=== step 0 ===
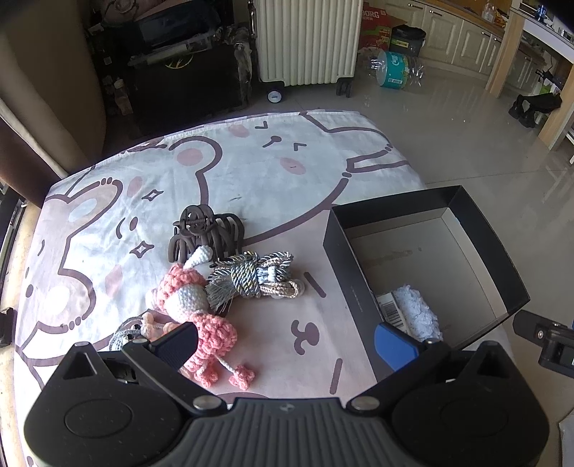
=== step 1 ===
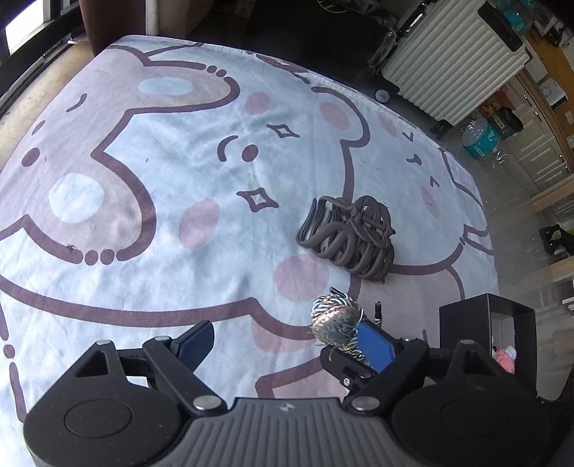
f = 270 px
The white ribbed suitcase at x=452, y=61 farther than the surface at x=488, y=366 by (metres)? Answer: Around 0.439 m, I think.
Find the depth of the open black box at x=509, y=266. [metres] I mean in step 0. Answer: 0.234 m or so.
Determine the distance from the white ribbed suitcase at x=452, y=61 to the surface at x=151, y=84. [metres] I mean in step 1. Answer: ~0.805 m
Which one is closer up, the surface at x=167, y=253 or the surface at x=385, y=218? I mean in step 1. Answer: the surface at x=167, y=253
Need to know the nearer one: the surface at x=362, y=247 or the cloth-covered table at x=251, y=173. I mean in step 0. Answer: The surface at x=362, y=247 is the nearer one.
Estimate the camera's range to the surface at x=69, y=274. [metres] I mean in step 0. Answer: About 0.302 m.
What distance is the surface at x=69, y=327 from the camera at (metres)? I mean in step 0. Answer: About 0.262 m.
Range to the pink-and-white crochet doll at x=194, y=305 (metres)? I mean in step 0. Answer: Looks like 0.239 m.
